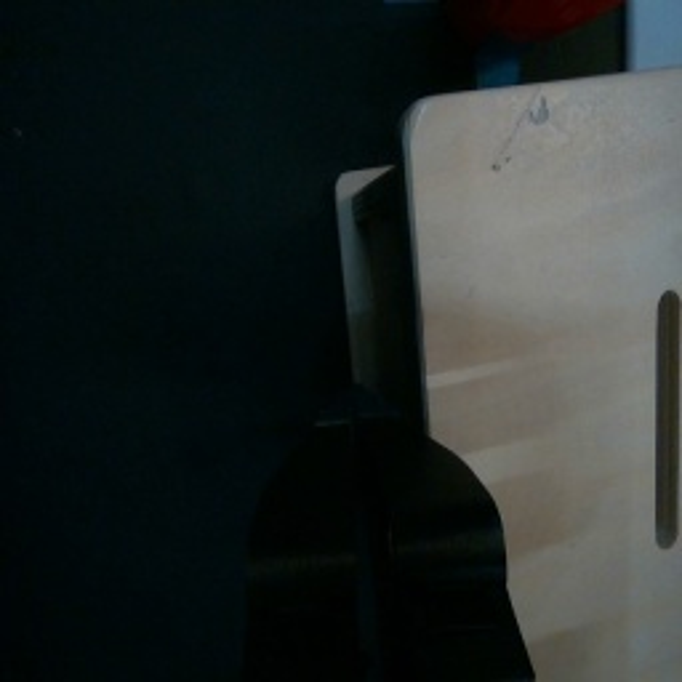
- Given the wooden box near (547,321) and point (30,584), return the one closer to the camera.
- It's the wooden box near (547,321).
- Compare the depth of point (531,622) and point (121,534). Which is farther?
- The farther one is point (121,534).
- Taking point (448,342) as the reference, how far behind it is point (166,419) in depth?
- by 0.093 m
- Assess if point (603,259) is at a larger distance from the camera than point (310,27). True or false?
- False.
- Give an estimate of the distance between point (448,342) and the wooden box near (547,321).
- 0.031 m or so.
